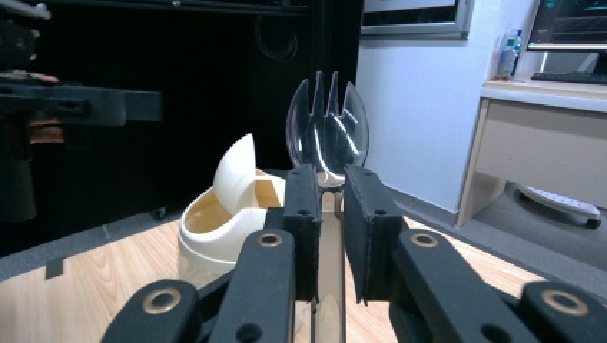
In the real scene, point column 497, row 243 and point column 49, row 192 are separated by 2.0 m, point to point.
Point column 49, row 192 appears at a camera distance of 1.2 m.
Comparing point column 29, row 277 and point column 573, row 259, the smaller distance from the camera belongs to point column 29, row 277.
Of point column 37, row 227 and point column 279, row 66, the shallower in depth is point column 37, row 227.
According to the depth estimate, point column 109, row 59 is 1.2 m from the camera.
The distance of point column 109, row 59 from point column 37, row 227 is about 0.7 m.
